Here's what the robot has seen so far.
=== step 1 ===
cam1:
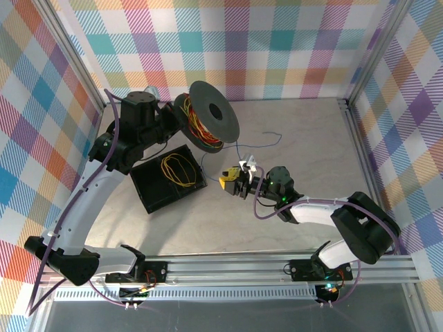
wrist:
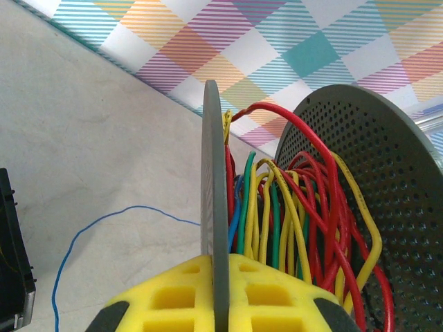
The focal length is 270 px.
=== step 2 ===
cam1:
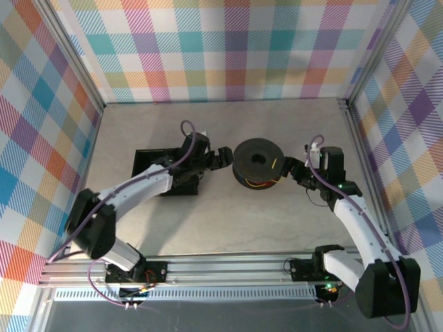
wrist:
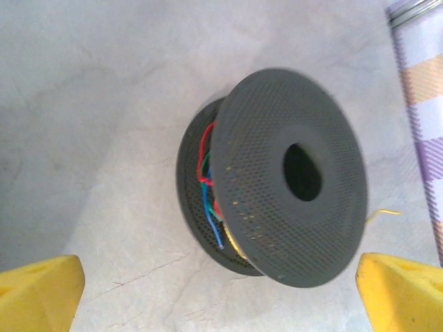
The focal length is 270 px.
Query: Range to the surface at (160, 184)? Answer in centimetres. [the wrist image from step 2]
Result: 24.3
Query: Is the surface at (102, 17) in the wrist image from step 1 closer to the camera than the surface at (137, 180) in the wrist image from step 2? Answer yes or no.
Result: No
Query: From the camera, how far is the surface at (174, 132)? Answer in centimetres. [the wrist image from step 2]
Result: 26.0
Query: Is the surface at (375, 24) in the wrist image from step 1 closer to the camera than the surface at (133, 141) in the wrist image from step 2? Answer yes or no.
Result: No
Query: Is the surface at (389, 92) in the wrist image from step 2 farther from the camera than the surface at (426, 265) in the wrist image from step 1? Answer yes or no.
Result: Yes
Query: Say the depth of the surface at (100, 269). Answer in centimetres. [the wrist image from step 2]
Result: 20.5
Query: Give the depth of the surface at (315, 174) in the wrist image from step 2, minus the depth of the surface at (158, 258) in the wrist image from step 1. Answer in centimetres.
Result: -24.1
